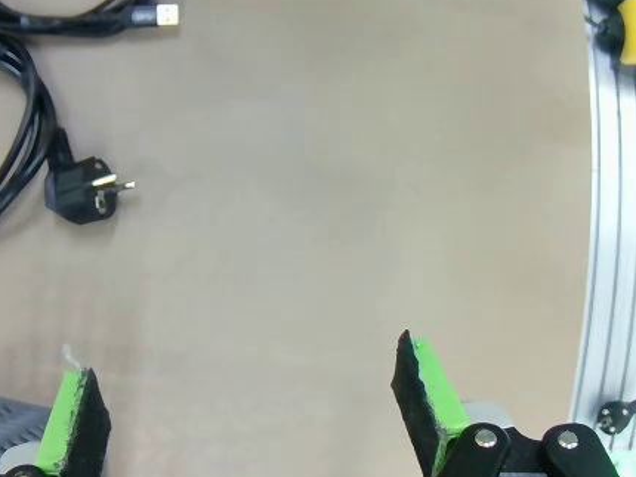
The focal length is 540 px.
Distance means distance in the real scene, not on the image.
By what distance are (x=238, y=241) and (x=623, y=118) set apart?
0.451 metres

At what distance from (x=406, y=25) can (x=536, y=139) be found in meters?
0.117

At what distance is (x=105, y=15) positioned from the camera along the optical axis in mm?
303

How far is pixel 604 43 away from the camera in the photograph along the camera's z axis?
0.513 meters

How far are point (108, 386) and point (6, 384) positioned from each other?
7.1cm

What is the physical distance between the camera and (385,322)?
32.5 centimetres

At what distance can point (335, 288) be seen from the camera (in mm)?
323

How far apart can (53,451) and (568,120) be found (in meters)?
0.367

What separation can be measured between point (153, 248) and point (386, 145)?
157 mm

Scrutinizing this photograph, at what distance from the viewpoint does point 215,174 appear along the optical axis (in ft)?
1.044

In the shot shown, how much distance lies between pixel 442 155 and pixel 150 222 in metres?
0.188

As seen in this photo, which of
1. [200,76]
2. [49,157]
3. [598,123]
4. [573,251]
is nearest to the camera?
[49,157]

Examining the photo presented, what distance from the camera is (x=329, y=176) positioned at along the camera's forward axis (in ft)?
1.070

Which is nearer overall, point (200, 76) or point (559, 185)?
point (200, 76)

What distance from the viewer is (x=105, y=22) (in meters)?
0.303

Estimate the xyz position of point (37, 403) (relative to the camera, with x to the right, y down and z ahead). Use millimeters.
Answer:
(-176, 107, 297)

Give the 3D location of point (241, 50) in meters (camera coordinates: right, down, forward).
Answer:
(-0.047, -0.120, 0.325)

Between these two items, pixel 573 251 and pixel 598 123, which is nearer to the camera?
pixel 573 251

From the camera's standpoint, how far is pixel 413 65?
0.337 metres

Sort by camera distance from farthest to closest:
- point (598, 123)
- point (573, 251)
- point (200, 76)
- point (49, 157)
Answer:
point (598, 123)
point (573, 251)
point (200, 76)
point (49, 157)

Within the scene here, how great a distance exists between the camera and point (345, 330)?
322 millimetres

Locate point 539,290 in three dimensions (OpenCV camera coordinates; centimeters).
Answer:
(14.8, 3.4, 33.8)

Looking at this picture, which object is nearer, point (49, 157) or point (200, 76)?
point (49, 157)
